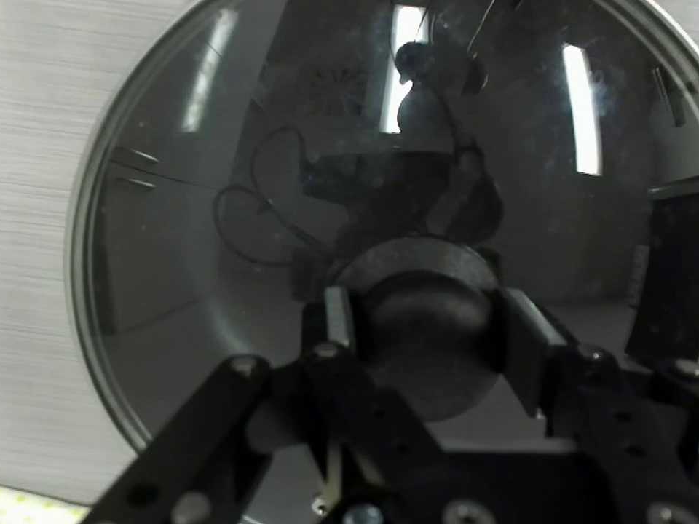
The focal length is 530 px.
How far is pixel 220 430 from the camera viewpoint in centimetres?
9.8

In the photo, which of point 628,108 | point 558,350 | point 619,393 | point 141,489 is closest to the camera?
point 141,489

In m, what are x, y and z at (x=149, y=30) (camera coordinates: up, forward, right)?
(0.124, 0.281, -0.107)

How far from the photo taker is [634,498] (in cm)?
7.8

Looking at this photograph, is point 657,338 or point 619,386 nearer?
point 619,386

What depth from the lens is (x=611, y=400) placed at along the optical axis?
0.10 meters

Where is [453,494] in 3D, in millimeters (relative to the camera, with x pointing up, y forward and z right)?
(-33, 78, 15)

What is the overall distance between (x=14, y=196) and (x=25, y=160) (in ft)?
0.08

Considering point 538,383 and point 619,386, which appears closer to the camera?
point 619,386

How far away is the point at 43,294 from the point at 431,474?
314mm

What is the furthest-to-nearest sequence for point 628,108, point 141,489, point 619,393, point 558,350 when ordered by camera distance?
point 628,108
point 558,350
point 619,393
point 141,489

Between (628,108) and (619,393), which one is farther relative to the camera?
(628,108)

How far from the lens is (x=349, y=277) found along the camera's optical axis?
0.17 m

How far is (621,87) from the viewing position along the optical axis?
20.2 centimetres

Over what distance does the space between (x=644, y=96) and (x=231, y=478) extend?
19.2cm

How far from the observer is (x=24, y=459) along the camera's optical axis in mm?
354

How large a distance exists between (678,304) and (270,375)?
17.0 centimetres

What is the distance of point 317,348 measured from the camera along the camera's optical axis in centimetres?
12.7

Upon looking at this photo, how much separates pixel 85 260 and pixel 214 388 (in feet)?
0.42

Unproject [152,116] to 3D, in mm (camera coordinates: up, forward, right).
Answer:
(57, 204, -77)

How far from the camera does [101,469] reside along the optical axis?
35.6 cm

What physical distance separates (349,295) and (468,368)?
0.04 metres

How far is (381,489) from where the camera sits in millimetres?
83
